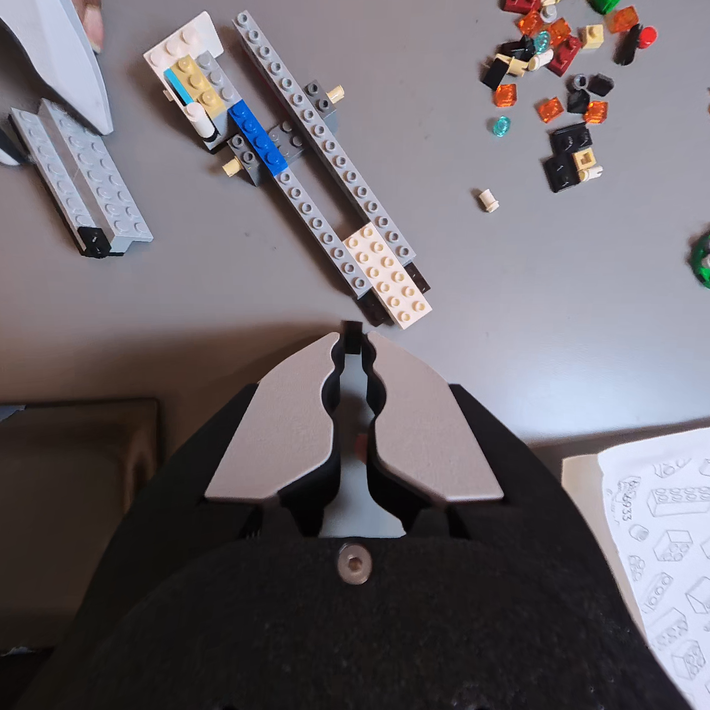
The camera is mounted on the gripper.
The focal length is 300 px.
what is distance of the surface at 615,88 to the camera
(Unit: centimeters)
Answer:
14.7 cm
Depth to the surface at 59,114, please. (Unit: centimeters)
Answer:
12.7 cm
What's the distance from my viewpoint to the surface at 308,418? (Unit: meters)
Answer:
0.083 m
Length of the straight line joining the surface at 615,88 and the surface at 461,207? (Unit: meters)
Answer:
0.096 m
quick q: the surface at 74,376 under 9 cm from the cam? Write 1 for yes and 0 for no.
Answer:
0
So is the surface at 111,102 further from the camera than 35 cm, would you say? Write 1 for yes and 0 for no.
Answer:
0
